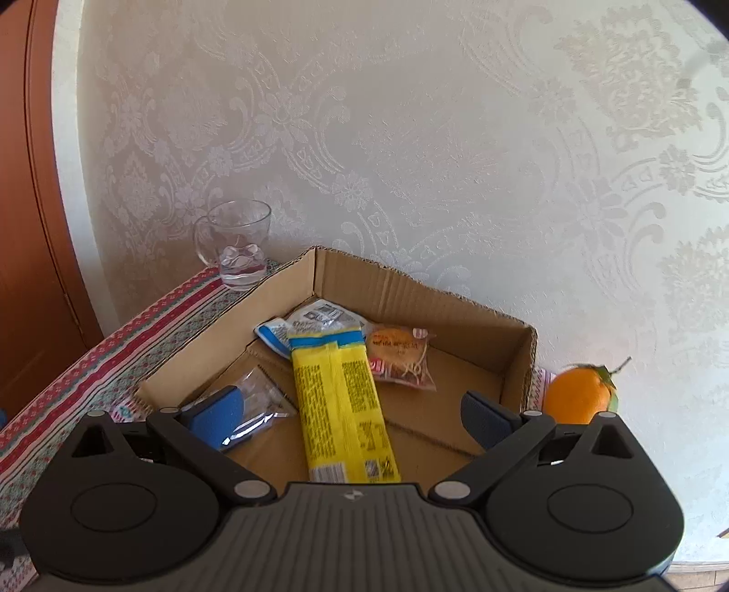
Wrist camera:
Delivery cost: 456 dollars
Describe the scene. An open cardboard box holding several packets sits on a patterned cloth against a wall with pale floral wallpaper. Other items stand near the box, and a reddish-brown door is at the left. Dark gripper fingers reach in from the bottom of the picture.
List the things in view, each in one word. Box, packets, mug, orange, cloth, wallpaper, door, gripper
Out of the orange at <579, 396> and the blue-and-white packet at <315, 319>, which is closer in? the orange
Which is farther away in this picture, the long yellow packet at <342, 401> or pixel <263, 107>? pixel <263, 107>
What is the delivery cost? 456 dollars
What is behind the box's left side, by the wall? A clear glass mug
